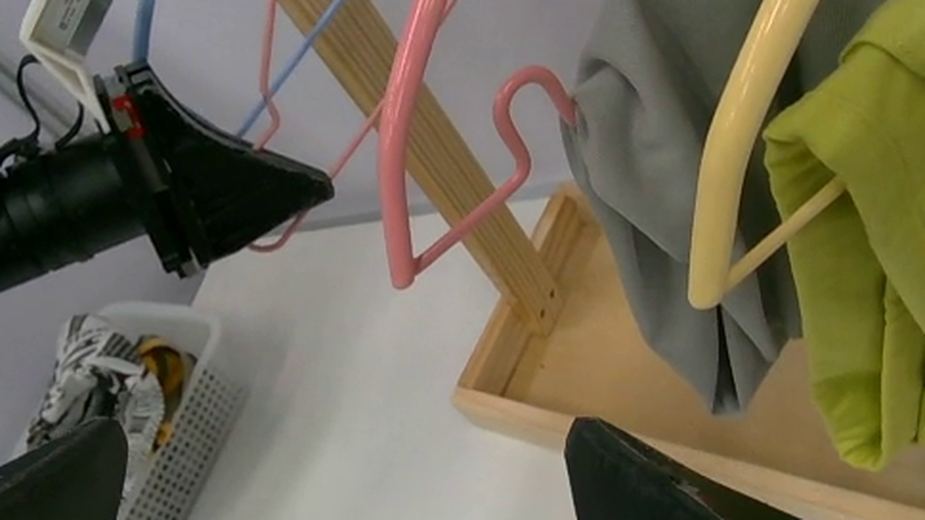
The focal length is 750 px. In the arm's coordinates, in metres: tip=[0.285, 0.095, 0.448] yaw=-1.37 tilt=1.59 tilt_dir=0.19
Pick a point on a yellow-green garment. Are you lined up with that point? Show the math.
Yellow-green garment: pixel (901, 178)
Where the gripper would land if it went straight down: below the picture
Gap right in the picture ≈ 0.126 m
Gap up in the picture ≈ 0.073 m
Picture right, in the arm's axes = (cos(yaw), sin(yaw)) = (cos(-1.37), sin(-1.37)) = (0.199, -0.980)
Picture up, in the arm's axes = (-sin(yaw), cos(yaw)) = (0.980, 0.199)
Move = gap right × picture right + gap up × picture up = 0.126 × (0.199, -0.980) + 0.073 × (0.980, 0.199) = (0.097, -0.109) m
Goal = tip + move = (0.285, 0.095) + (0.097, -0.109) = (0.382, -0.014) m
Distance to move = √(0.097² + (-0.109)²) = 0.146 m
Lined up (within 0.02 m)? 0.146 ≥ 0.02, so no
